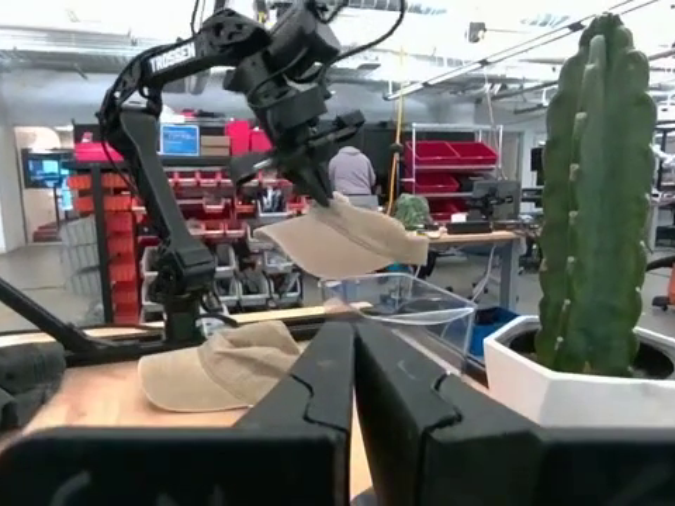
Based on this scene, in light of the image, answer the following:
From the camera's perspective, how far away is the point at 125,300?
2647mm

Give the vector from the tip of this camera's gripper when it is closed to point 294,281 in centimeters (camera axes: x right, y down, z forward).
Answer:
(-24.5, 14.2, 241.9)

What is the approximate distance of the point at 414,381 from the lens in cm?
7.3

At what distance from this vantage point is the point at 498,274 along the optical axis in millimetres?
3746

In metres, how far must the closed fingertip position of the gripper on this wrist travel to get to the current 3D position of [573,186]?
0.271

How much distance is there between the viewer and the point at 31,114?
4512 mm

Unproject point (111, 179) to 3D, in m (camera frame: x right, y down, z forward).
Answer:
(-1.299, -0.424, 2.528)

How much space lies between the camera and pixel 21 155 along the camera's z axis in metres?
4.530

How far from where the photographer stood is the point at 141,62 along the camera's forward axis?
2.102ft

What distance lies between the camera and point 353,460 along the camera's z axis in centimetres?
44.0

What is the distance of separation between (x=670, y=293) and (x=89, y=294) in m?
4.298

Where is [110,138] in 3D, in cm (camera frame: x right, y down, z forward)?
(-35.1, -17.7, 67.8)

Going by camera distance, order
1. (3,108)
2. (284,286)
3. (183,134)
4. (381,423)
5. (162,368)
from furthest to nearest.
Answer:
(3,108)
(284,286)
(183,134)
(162,368)
(381,423)

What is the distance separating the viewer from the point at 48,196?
463.7 centimetres

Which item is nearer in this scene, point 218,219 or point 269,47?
point 269,47

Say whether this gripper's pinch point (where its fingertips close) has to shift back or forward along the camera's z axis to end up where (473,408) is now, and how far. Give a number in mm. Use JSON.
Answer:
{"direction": "back", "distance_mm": 45}

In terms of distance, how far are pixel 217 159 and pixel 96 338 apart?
1772 mm

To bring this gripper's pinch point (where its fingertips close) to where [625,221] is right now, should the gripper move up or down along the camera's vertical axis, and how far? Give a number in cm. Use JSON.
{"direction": "up", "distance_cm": 4.0}

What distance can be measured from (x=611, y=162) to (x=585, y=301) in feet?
0.313

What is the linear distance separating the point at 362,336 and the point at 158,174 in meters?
0.676

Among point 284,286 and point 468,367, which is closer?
point 468,367

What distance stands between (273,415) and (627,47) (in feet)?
1.171

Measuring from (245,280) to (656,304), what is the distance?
11.222 ft

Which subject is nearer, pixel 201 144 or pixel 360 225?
pixel 360 225

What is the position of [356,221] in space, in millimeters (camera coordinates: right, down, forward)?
(22, -39, 568)

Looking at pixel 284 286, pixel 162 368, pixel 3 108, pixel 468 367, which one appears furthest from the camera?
pixel 3 108

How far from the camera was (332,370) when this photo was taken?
0.250 ft
